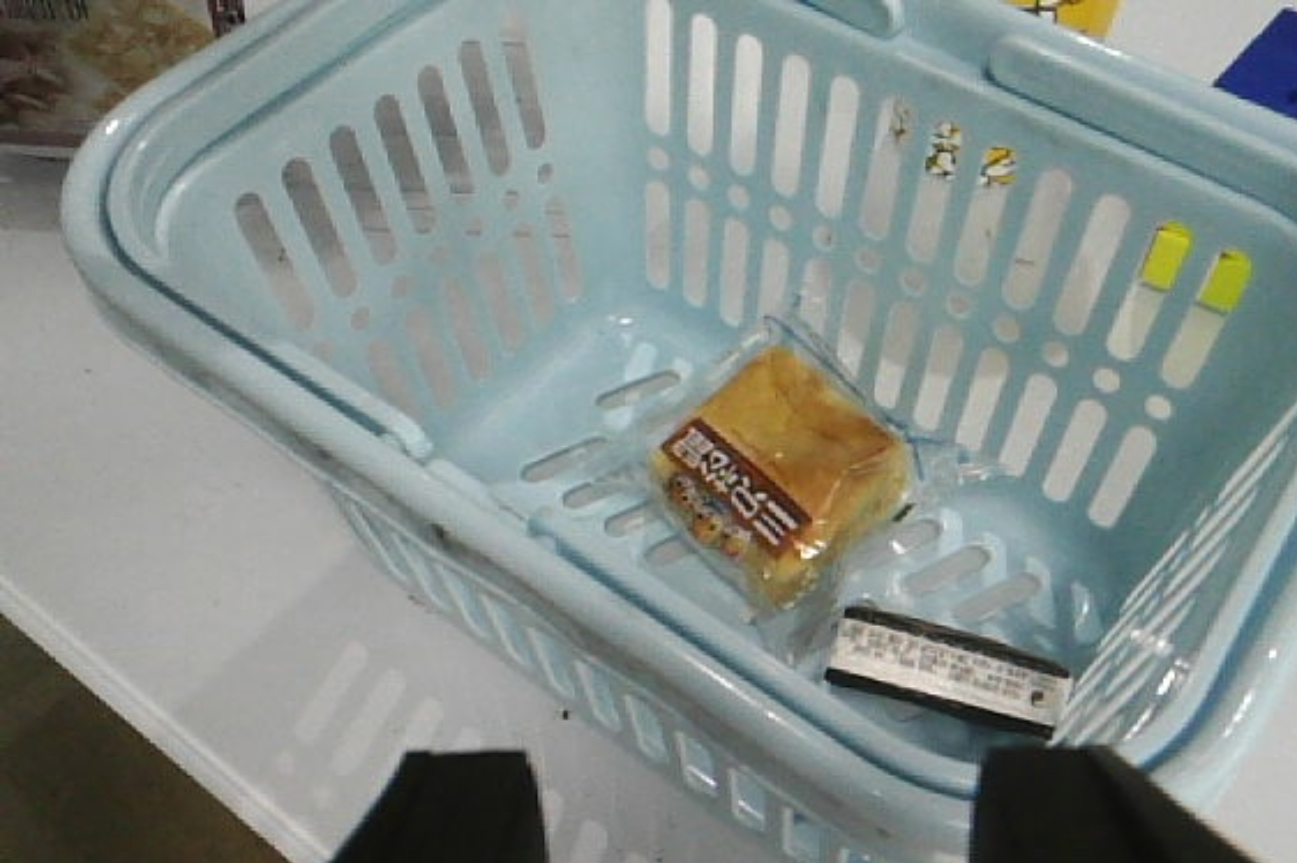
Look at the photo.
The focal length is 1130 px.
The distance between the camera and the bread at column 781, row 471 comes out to 393 millimetres.
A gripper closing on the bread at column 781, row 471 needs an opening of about 76 millimetres.
